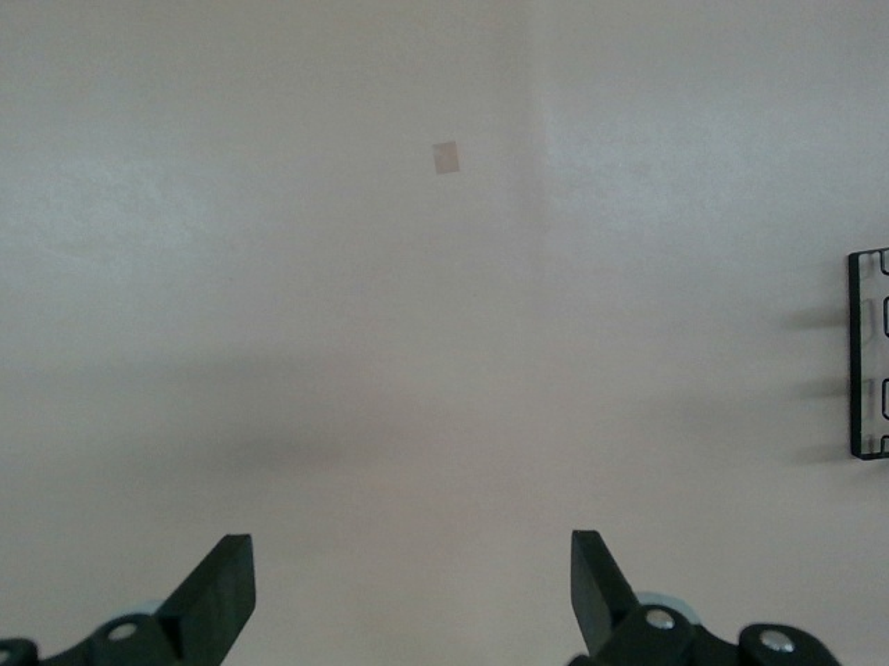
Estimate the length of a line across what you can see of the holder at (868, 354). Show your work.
True size ≈ 22.9 cm
Opposite edges: (868, 250), (868, 459)
Apparent size = 459 − 250 = 209 px
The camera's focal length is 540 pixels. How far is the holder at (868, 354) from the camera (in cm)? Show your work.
Distance = focal length × true size ÷ apparent size = 540 × 22.9 ÷ 209 = 59.2 cm
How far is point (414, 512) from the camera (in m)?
0.590
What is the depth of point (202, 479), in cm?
58.1
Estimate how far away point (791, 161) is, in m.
0.542
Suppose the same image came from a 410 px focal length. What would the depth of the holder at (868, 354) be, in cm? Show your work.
Distance = focal length × true size ÷ apparent size = 410 × 22.9 ÷ 209 = 44.9 cm
